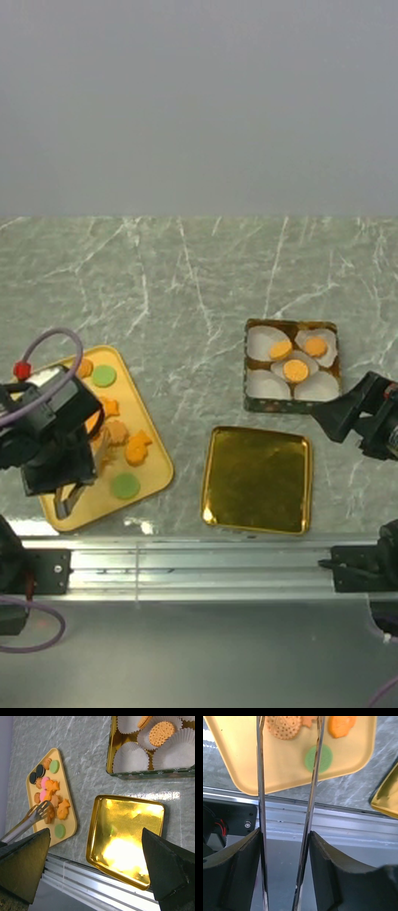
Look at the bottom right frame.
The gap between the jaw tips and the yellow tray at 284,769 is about 13.7 cm.
